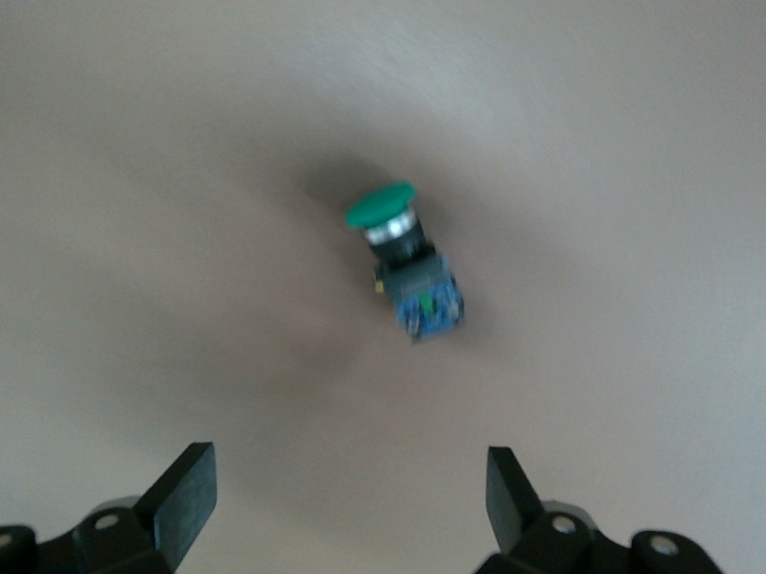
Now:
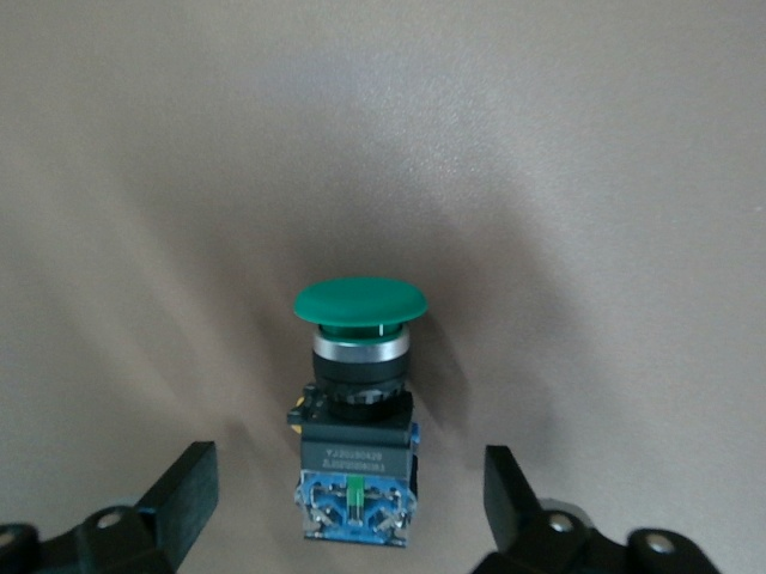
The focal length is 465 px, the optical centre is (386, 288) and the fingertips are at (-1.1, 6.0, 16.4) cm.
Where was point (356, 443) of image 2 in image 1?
[412, 276]
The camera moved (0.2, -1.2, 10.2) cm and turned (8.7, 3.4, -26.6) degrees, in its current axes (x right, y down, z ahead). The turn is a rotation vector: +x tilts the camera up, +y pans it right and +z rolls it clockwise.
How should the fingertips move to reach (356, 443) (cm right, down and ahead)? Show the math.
Match in image 1: (412, 276)
Lens distortion: small
With the camera's turn undone = (412, 276) rotated by (-8.7, -3.4, 26.6) degrees = (372, 351)
Parallax in y = 351 − 443 = -92 px
Pixels from centre = 351 − 288 = 63 px
Depth = (focal length × move down − pixels from centre × move ahead) / parallax = (465 × (-1.2) − 63 × 10.2) / (-92) = (-558 − 642.6) / (-92) = -1200.6 / (-92) = 13.0 cm
Right of the camera = (x − centre x) × depth / focal length = (356 − 386) × 13.0 / 465 = -0.8 cm
Down from the camera = (y − centre y) × depth / focal length = (443 − 288) × 13.0 / 465 = 4.3 cm
Offset = (right, down, depth) − fingertips = (-0.8, 4.3, 13.0) − (-1.1, 6.0, 16.4) = (0.3, -1.7, -3.4) cm
Between the fingers? no
